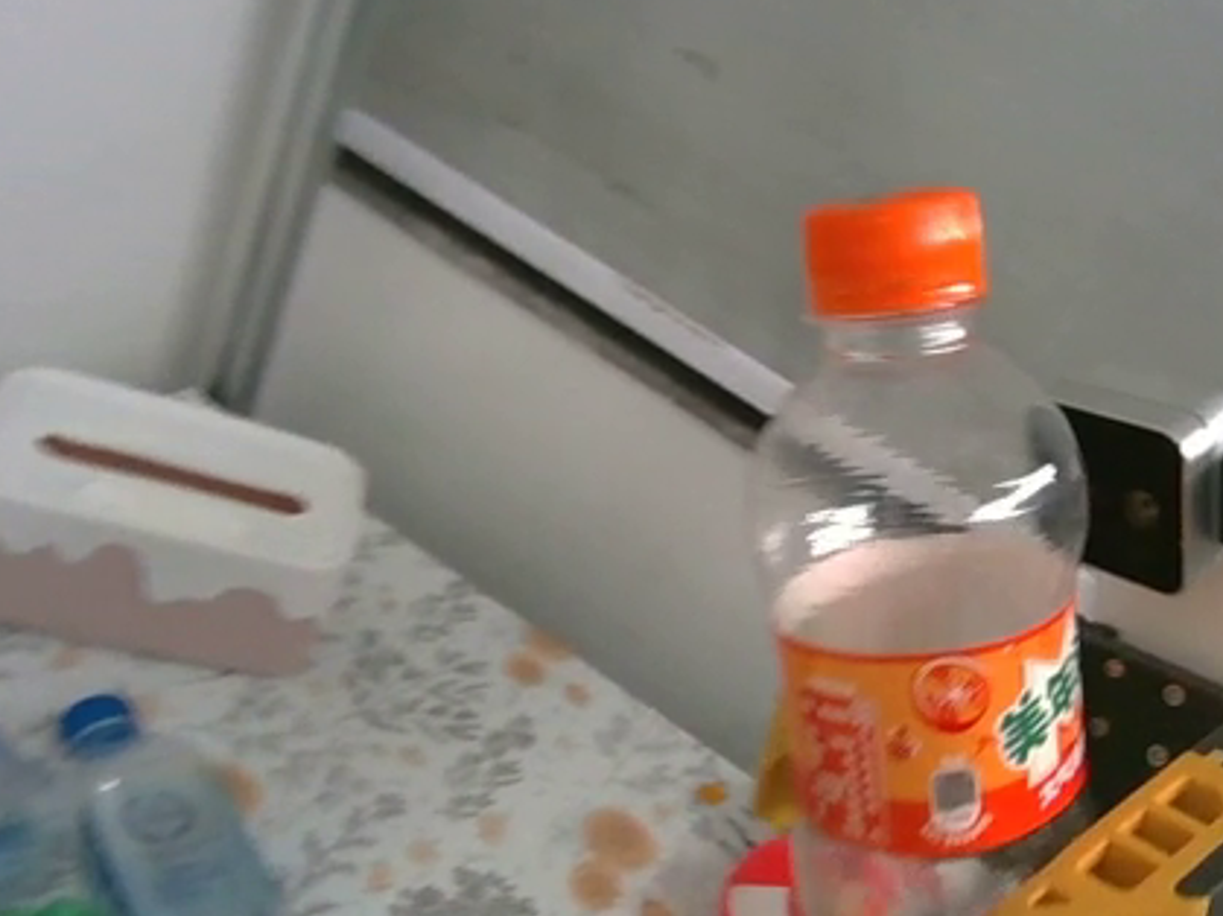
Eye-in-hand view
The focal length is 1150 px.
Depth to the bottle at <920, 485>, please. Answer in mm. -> ~193 mm.
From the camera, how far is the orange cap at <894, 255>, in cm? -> ~18 cm.
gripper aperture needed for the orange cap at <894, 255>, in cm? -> ~2 cm.
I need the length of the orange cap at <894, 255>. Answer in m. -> ~0.03 m.
